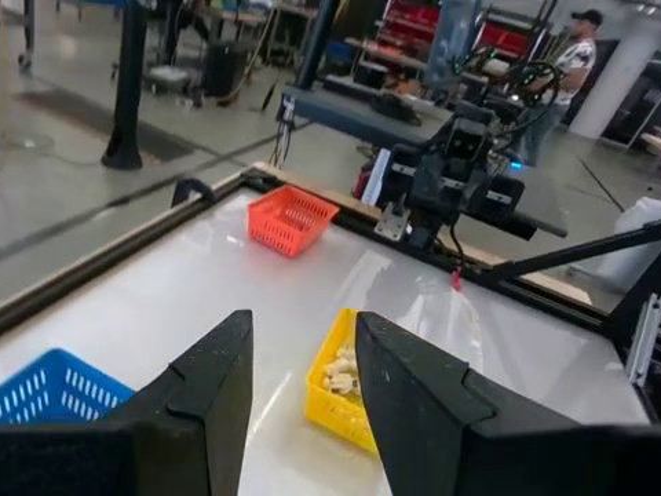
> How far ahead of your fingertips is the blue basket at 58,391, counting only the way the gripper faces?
I'd say 227 mm.
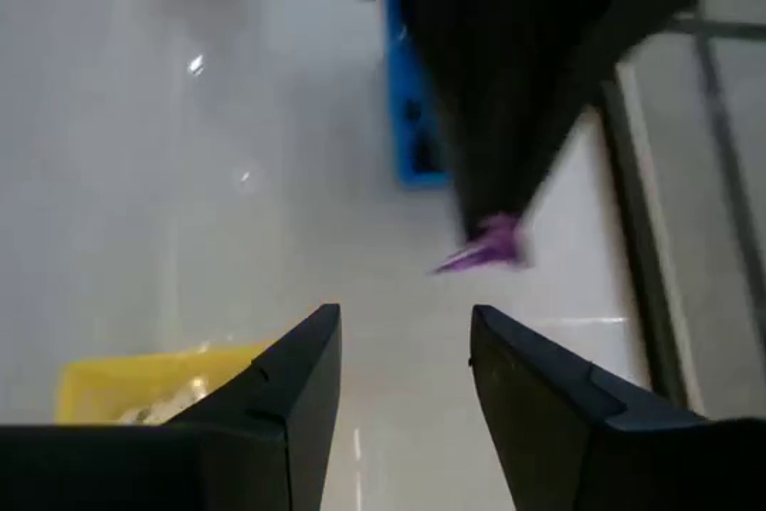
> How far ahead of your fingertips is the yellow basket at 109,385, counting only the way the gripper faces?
I'd say 138 mm.
